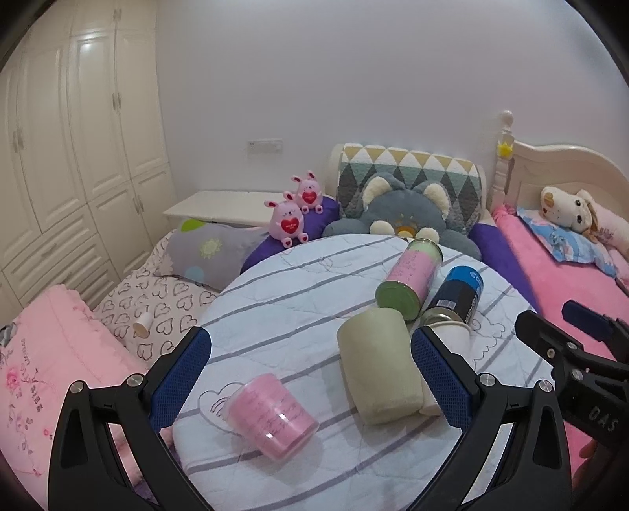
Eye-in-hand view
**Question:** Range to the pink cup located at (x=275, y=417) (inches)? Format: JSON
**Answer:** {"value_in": 6.5}

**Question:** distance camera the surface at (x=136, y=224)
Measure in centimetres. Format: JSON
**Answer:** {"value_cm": 146.9}

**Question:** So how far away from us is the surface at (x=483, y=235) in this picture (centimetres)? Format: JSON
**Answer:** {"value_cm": 75.9}

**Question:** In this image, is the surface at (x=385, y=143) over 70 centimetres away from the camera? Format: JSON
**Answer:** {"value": true}

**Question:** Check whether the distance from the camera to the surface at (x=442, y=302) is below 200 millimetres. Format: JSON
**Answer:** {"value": false}

